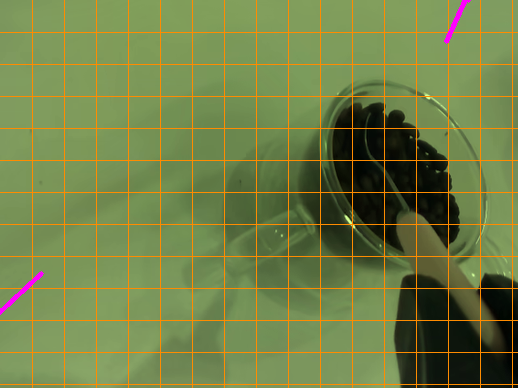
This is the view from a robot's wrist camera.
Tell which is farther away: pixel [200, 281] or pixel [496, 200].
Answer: pixel [496, 200]
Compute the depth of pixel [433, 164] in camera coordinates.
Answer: about 23.0 cm
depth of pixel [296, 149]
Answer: about 29.4 cm
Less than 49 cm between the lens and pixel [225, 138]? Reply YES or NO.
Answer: YES
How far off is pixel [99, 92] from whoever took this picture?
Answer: about 25.6 cm
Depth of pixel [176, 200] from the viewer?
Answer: about 25.3 cm
